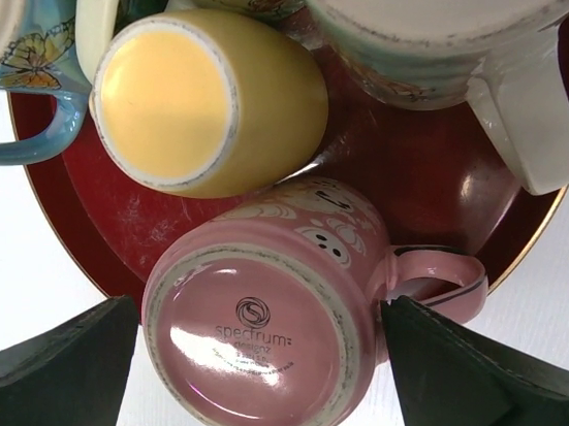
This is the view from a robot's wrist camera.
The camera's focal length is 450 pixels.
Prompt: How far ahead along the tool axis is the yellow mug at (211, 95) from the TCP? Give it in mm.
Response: That'd be 49 mm.

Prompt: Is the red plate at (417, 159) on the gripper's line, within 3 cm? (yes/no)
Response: no

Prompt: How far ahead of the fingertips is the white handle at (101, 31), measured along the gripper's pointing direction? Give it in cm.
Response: Approximately 8.6 cm.

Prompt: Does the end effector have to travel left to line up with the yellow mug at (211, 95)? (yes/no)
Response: yes

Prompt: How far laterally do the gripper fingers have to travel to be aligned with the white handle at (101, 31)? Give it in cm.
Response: 5.8 cm to the left, more or less.

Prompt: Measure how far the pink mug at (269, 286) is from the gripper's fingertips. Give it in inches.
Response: I estimate 0.4 in.

